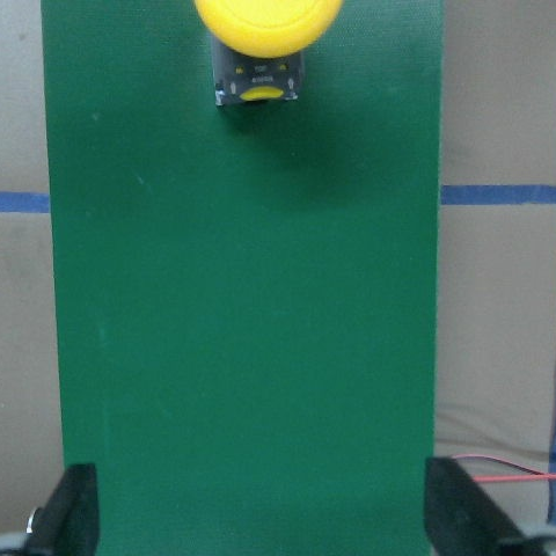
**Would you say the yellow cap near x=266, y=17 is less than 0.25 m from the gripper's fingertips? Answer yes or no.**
yes

